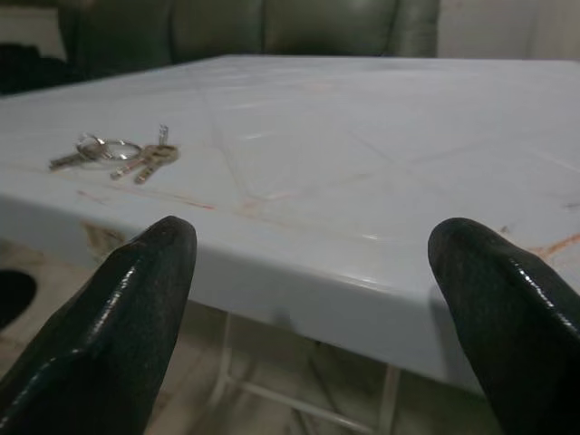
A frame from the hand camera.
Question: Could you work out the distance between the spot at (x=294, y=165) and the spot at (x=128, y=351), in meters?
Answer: Approximately 0.183 m.

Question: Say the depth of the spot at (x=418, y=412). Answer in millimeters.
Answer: Its depth is about 819 mm.

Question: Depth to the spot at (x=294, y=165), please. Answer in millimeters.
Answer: Its depth is about 235 mm.

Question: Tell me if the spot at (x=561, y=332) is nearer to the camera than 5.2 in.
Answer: Yep

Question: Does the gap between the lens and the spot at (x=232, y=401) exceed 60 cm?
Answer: Yep

